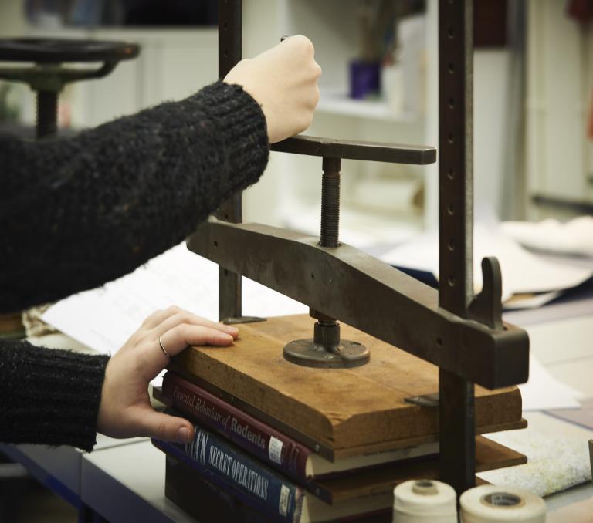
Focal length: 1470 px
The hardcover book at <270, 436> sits 1.25 meters from the camera.
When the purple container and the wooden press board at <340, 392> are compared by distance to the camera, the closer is the wooden press board.
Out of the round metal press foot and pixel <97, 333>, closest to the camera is the round metal press foot.
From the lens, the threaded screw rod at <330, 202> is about 1.32 meters away.
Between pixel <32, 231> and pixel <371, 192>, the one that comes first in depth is pixel <32, 231>.
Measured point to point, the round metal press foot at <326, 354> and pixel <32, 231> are 0.31 meters apart.
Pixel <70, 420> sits 1.44 meters from the camera.
